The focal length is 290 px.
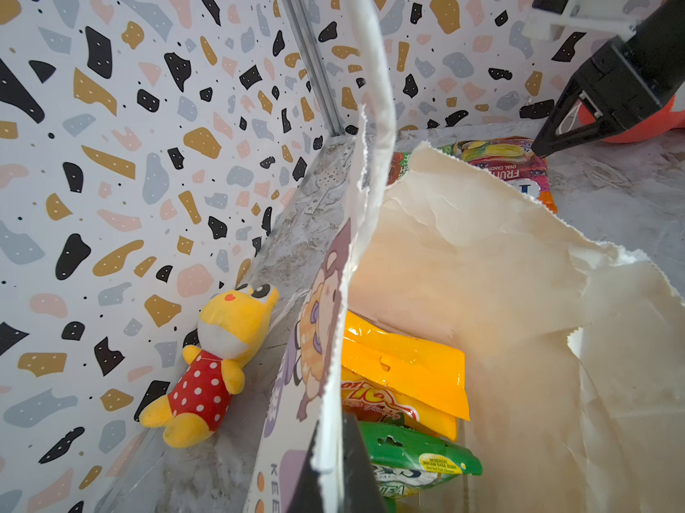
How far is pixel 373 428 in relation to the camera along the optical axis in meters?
0.17

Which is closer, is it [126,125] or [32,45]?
[32,45]

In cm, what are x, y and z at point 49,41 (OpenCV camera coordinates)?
(-30.4, -20.8, 30.6)

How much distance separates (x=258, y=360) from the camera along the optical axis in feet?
1.34

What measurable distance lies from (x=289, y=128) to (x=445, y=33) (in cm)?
34.2

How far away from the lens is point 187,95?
43.5 centimetres

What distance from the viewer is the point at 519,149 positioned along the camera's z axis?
44.2 centimetres

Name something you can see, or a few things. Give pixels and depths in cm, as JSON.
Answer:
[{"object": "yellow plush toy", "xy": [215, 364], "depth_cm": 35.5}]

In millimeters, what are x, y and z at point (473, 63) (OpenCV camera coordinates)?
(249, -341, 564)

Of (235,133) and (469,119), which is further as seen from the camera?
(469,119)

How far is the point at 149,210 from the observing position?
40.2 centimetres

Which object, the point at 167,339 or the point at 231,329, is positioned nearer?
the point at 231,329

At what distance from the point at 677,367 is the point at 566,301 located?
0.172 ft

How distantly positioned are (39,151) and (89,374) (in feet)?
0.81

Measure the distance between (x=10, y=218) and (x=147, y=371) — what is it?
23.8 centimetres

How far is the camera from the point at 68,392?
0.34 metres

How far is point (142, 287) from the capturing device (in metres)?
0.40

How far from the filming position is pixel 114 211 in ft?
1.20
